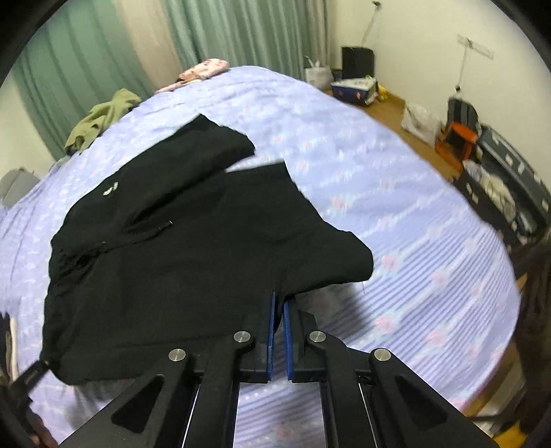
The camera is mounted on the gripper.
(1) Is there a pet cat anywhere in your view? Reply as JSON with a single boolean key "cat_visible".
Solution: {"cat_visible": false}
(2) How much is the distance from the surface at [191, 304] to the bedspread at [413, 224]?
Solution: about 27.2 centimetres
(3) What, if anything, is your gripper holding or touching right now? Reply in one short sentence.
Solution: My gripper appears to be pinching the edge of a piece of dark clothing.
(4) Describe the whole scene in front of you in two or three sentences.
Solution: A black long-sleeved garment is spread out on a bed with a pale blue, patterned cover. Green curtains hang behind the bed, with a green cloth and a patterned pinkish cloth lying near its far edge. A wooden floor shows on the right, with bags and other items along a white wall.
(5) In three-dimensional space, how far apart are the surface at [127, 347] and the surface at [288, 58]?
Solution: about 241.4 centimetres
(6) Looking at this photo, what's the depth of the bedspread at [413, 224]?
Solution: about 23.4 centimetres
